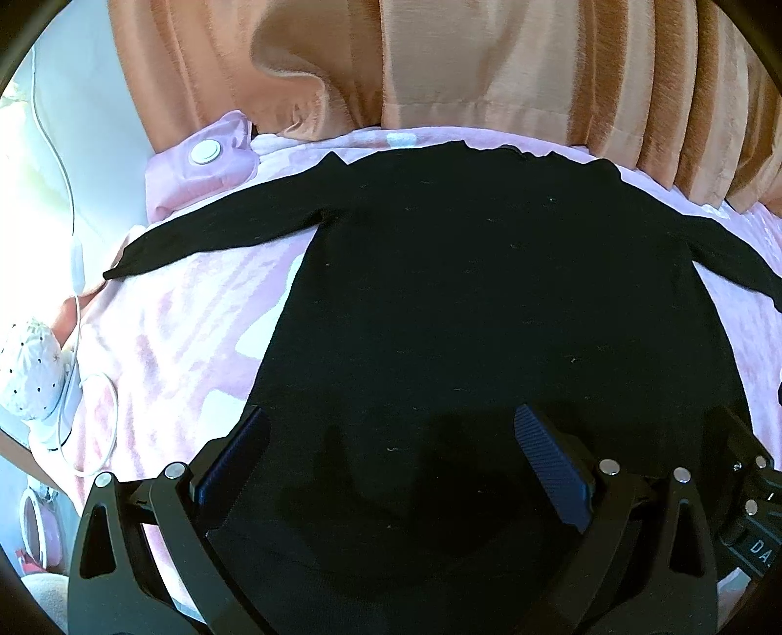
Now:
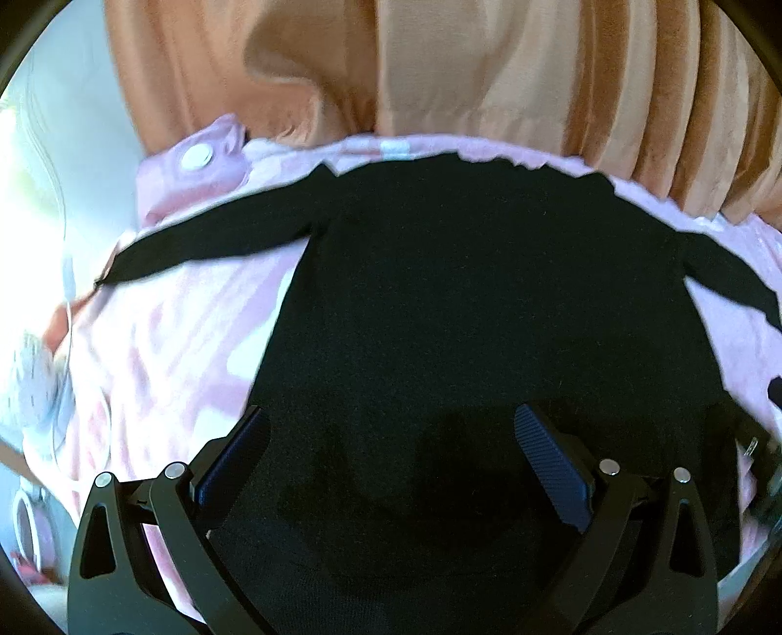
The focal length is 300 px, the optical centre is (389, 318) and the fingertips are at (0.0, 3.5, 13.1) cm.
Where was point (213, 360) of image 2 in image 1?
[222, 344]
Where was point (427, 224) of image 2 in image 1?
[434, 208]
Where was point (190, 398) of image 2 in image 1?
[199, 382]
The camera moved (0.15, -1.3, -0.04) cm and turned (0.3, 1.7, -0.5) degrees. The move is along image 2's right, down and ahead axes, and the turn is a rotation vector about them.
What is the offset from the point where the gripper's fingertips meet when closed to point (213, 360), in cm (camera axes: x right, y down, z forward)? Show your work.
Same point in image 1: (222, 344)
Lens distortion: too large to triangulate
Estimated depth ≈ 19.9 cm
Right of the camera ≈ -13.4 cm
Down from the camera ≈ 3.2 cm
Offset = (right, down, depth) − fingertips = (-13.4, 3.2, 19.9) − (0.0, 3.5, 13.1) = (-13.4, -0.3, 6.8) cm
Between the fingers? no
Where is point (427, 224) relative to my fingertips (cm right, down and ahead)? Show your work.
Same point in image 1: (434, 208)
Lens distortion: too large to triangulate
Estimated depth ≈ 28.1 cm
Right of the camera ≈ 3.6 cm
Down from the camera ≈ -9.2 cm
Offset = (right, down, depth) − fingertips = (3.6, -9.2, 28.1) − (0.0, 3.5, 13.1) = (3.6, -12.7, 15.0) cm
Between the fingers? no
